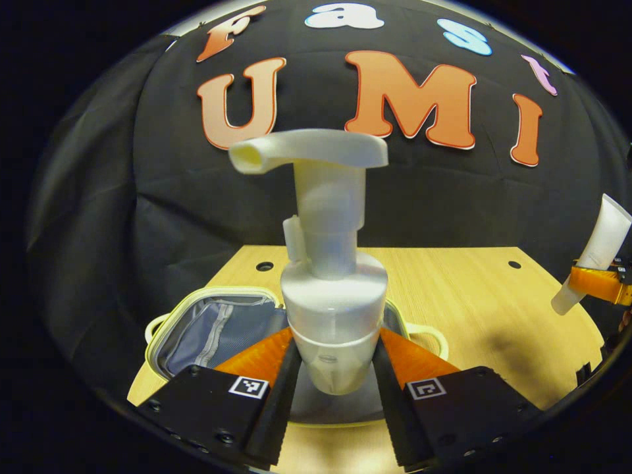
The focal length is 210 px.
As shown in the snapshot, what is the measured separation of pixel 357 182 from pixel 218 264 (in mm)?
828

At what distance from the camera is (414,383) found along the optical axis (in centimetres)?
5.9

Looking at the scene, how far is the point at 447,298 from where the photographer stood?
455 mm

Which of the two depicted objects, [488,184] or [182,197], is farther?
[182,197]

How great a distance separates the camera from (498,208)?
53.8cm

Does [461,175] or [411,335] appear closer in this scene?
[411,335]

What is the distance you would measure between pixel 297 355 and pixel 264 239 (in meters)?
0.659

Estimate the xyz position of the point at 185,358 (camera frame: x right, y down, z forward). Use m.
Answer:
(-0.262, 0.259, 0.282)

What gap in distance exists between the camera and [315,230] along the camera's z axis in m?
0.076

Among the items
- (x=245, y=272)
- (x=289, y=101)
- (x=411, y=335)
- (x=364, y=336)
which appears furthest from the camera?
(x=245, y=272)

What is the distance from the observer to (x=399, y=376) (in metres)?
0.073

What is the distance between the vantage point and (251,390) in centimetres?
6.0

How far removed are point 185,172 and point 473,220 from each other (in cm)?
102.0

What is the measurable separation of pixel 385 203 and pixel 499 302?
48.4 centimetres

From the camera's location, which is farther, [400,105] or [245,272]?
[245,272]

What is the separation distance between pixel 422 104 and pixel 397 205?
36.2cm

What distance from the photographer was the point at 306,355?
0.332 feet

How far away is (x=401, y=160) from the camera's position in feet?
1.720

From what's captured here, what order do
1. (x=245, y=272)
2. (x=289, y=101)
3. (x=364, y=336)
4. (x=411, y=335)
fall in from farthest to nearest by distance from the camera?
1. (x=245, y=272)
2. (x=289, y=101)
3. (x=411, y=335)
4. (x=364, y=336)

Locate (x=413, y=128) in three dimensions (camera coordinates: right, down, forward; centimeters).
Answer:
(25.4, -34.1, 45.7)

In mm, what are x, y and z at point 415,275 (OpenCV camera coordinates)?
(296, 132, 572)

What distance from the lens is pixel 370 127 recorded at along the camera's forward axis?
0.470m

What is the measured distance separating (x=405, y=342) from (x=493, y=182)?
0.710 m
